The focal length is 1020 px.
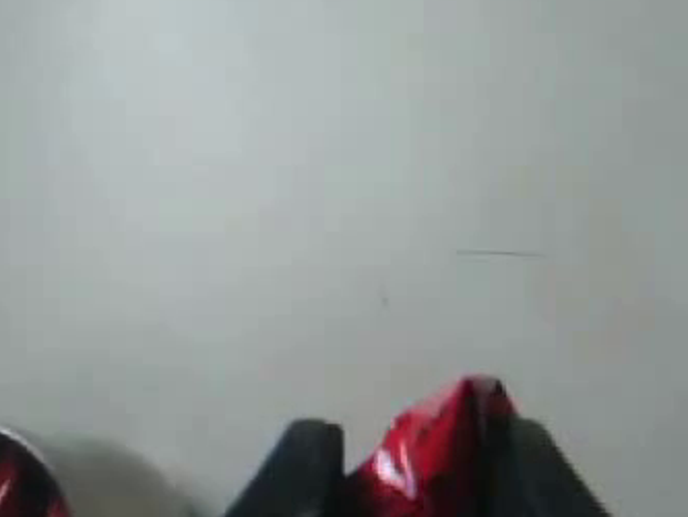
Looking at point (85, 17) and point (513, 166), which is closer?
point (513, 166)

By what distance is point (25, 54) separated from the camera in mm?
348

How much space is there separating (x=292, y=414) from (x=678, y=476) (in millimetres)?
106

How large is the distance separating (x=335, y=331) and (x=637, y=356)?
0.085 meters

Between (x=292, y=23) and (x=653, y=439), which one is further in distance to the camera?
(x=292, y=23)

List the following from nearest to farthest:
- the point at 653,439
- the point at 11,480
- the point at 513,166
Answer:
1. the point at 11,480
2. the point at 653,439
3. the point at 513,166

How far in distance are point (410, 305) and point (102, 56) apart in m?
0.135

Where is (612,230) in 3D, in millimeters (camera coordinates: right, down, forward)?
(77, -8, 288)

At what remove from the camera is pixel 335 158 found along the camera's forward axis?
31.1 cm

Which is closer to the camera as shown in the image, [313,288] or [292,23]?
[313,288]

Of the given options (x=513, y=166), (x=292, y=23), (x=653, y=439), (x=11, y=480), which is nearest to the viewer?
(x=11, y=480)

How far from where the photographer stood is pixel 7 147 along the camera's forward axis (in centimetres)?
33.8

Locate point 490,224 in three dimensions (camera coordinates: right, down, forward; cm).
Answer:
(4.3, -1.0, 29.5)

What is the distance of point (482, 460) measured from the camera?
0.105 metres

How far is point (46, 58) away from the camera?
0.345 meters

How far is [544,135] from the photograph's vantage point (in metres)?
0.300

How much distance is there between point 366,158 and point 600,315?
0.276 feet

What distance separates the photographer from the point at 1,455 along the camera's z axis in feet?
0.781

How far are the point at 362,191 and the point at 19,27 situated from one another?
13.6 cm

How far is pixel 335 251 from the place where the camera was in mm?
302

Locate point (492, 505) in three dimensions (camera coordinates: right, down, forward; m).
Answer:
(0.014, 0.023, 0.096)

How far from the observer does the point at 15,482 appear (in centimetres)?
23.7
